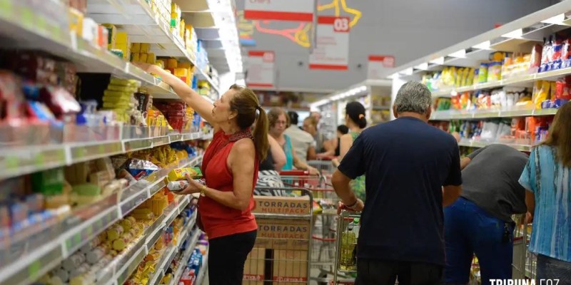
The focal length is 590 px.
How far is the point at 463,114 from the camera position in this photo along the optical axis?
653cm

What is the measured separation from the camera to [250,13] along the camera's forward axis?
874cm

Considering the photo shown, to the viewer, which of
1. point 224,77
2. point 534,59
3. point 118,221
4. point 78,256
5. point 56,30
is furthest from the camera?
point 224,77

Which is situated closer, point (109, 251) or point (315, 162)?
point (109, 251)

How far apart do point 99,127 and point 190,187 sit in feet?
3.96

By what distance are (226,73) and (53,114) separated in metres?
6.76

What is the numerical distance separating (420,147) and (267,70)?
12.9 metres

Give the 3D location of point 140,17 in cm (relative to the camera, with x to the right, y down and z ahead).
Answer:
(-67, -58, 271)

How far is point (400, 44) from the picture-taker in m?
17.2

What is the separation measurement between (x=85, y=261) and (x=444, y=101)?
6275mm

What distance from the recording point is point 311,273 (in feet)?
21.1

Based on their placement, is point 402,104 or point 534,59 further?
point 534,59

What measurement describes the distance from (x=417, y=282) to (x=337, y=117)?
495 inches

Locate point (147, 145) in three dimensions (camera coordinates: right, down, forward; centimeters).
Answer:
(-63, 1, 268)

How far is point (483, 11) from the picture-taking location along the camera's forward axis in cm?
1681

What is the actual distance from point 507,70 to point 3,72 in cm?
509

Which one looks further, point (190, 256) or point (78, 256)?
point (190, 256)

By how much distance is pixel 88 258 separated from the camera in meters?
2.14

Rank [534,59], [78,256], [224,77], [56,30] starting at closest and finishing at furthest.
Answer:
[56,30], [78,256], [534,59], [224,77]

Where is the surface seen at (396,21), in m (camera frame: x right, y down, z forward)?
(3.24, -3.53, 17.12)

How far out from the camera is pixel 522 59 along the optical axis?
5.41m

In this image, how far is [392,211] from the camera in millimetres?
2758

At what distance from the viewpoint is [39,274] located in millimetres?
1440
